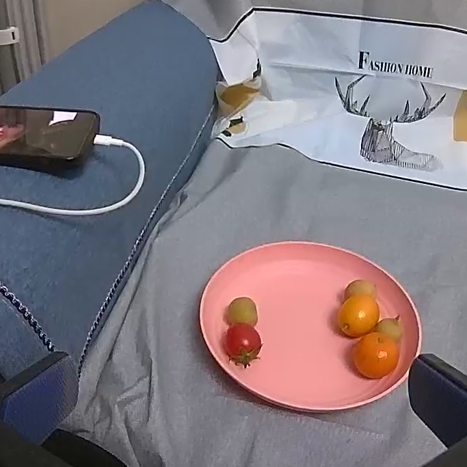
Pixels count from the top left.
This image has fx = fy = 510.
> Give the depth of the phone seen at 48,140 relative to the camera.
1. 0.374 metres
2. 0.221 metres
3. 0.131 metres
1.
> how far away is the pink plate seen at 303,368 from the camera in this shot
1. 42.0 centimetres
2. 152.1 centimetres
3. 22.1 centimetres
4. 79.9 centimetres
1.
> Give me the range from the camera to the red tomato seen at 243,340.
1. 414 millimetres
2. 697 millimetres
1.
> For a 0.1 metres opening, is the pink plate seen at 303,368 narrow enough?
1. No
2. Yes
1.
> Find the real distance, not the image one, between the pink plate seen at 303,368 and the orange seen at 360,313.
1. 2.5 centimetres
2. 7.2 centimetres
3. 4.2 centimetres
2.
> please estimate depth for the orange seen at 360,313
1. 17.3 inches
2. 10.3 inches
1.
